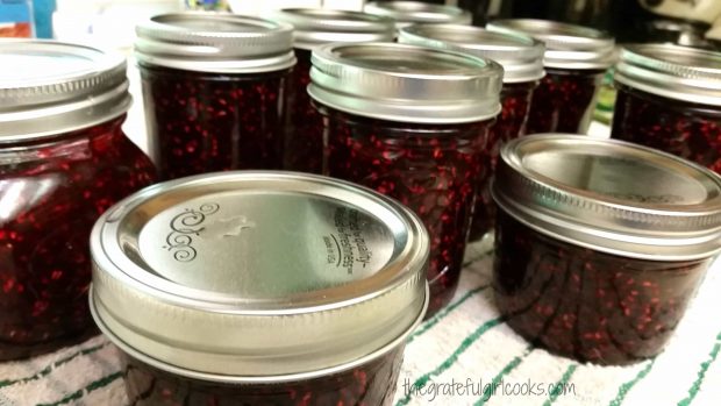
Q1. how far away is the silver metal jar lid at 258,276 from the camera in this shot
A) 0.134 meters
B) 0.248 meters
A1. B

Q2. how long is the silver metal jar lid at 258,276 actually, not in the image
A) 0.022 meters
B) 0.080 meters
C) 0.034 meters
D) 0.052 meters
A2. B

